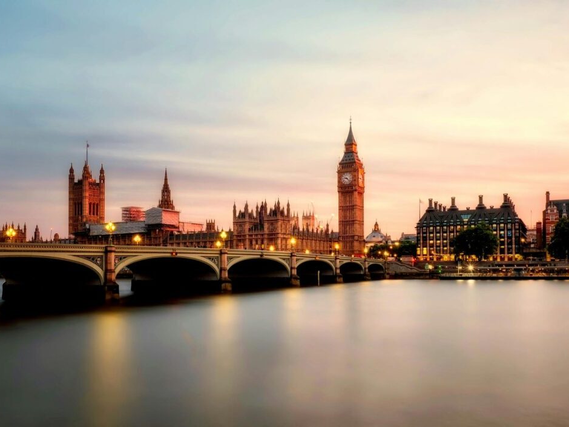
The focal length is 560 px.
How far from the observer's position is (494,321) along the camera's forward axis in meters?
37.9

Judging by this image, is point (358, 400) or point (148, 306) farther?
point (148, 306)

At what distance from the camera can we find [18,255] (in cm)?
3800

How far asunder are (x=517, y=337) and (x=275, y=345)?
13727mm

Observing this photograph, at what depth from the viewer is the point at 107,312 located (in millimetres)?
40308

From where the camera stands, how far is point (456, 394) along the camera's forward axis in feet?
59.1

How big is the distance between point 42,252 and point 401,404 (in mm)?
30437

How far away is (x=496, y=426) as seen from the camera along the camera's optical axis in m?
14.8

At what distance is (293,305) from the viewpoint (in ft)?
160

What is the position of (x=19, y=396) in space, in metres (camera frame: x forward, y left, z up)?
(17.77, 8.33, -5.75)

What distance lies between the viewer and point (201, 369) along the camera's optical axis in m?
21.9

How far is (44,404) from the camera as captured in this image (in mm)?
16867

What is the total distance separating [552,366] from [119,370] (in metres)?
17.2

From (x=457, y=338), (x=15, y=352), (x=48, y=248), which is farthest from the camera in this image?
(x=48, y=248)

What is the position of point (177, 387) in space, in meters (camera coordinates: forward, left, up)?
(18.90, 3.59, -5.86)

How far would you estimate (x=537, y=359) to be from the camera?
24.1 meters

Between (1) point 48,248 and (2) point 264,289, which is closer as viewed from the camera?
(1) point 48,248

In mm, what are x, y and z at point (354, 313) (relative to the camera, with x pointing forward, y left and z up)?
(43687, -5446, -7787)

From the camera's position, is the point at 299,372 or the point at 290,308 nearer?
the point at 299,372

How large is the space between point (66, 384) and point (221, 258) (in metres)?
42.6

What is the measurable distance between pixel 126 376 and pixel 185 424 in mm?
6496

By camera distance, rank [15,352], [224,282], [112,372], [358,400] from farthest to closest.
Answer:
[224,282], [15,352], [112,372], [358,400]

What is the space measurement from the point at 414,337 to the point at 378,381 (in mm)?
11683
